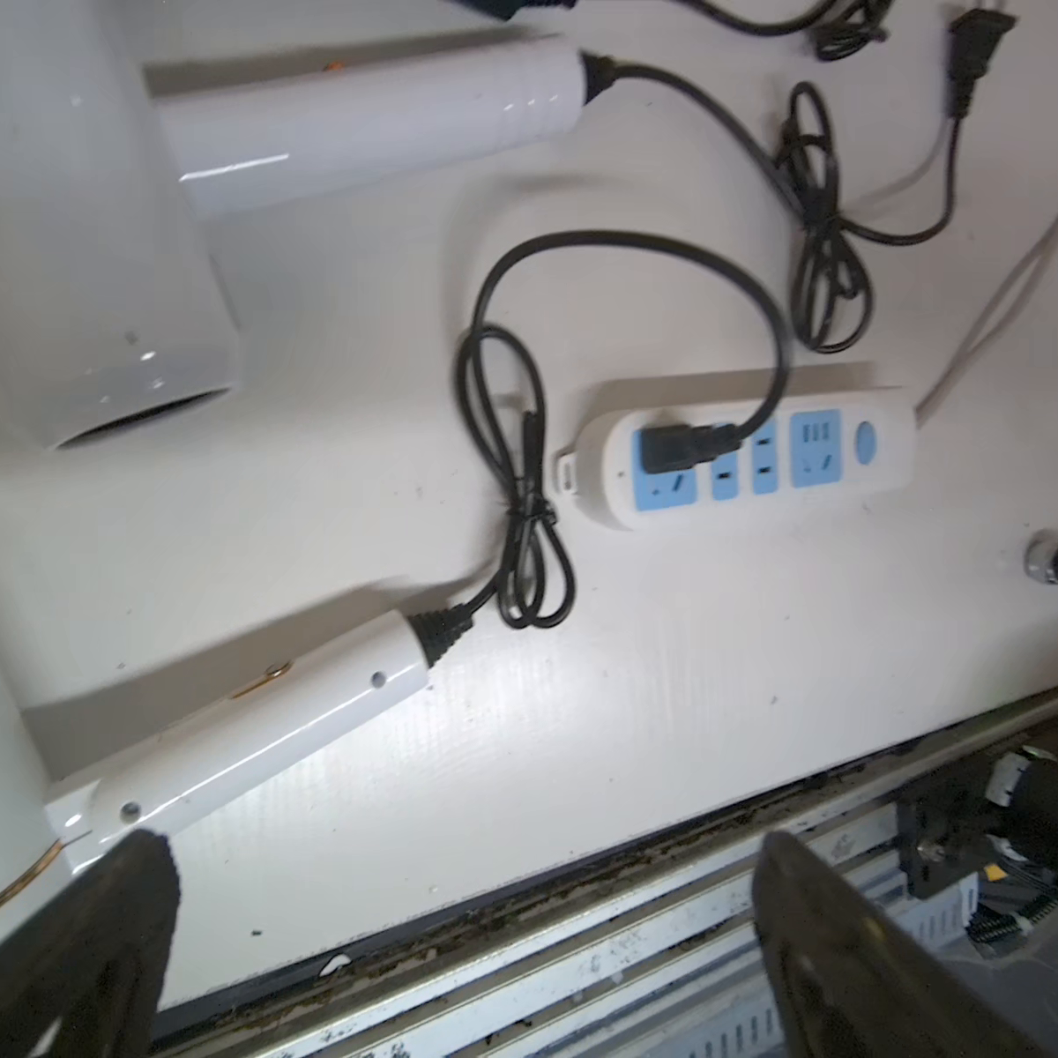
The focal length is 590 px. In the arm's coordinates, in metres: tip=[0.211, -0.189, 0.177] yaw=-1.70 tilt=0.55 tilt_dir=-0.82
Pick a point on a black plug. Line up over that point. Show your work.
Black plug: at (673, 446)
Spot straight below the gripper: (328, 654)
Error right in the picture ≈ 0.145 m
Error up in the picture ≈ 0.075 m
Picture right, in the arm's axes = (cos(yaw), sin(yaw)) = (cos(-1.70), sin(-1.70)) = (-0.129, -0.992)
Picture up, in the arm's axes = (-sin(yaw), cos(yaw)) = (0.992, -0.129)
Move = error right × picture right + error up × picture up = 0.145 × (-0.129, -0.992) + 0.075 × (0.992, -0.129) = (0.056, -0.154) m
Goal = tip + move = (0.211, -0.189) + (0.056, -0.154) = (0.267, -0.343) m
Distance to move = √(0.056² + (-0.154)²) = 0.164 m
Lined up already (within 0.02 m)? 0.164 ≥ 0.02, so no
